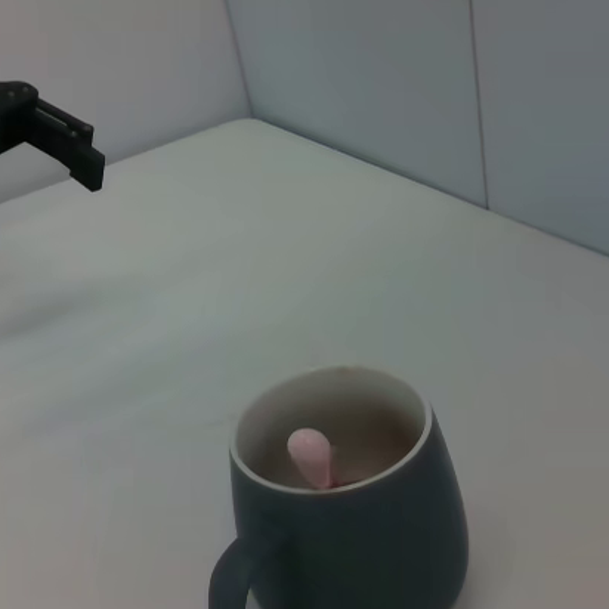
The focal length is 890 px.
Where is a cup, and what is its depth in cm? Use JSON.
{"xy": [358, 563], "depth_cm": 31.9}
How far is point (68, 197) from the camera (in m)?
0.87
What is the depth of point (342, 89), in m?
0.79
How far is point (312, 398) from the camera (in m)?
0.37
